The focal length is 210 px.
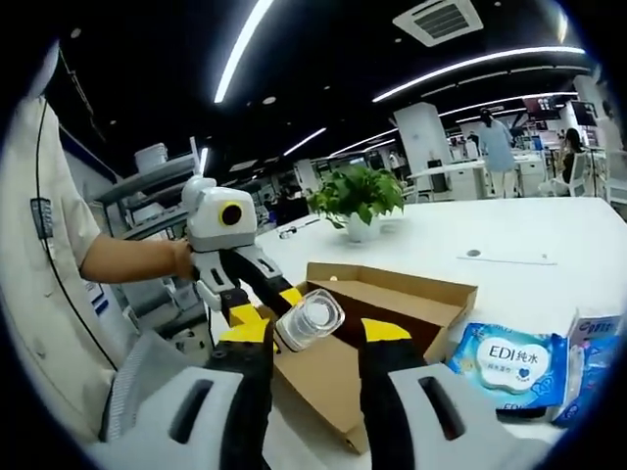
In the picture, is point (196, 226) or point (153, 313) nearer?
point (196, 226)

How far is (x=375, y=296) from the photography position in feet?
1.107

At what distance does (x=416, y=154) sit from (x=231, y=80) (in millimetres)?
4816

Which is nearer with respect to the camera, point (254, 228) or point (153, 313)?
point (254, 228)

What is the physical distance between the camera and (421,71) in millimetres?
2606

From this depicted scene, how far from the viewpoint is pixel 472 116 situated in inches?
156.88

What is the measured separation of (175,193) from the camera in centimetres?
302.3

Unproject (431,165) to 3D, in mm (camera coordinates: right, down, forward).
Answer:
(2954, -1657, 4459)

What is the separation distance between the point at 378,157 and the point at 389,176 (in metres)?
5.368

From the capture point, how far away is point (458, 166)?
8.419 ft

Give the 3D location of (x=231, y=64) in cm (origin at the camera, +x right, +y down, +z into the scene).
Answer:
(-86.1, -173.3, 148.4)

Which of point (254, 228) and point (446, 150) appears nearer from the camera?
point (254, 228)

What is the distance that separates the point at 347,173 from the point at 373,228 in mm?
239

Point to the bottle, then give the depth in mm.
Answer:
[309,318], 116 mm

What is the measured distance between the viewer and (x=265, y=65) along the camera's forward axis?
200.6cm

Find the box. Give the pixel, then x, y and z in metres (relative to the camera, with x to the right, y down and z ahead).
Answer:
[411, 293], at (0.193, 0.123, 0.366)

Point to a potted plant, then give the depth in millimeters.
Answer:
(359, 196), 709 millimeters

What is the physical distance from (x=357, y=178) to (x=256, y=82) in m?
2.760

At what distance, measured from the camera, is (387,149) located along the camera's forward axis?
5.482 meters

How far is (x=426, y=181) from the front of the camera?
4.199 metres
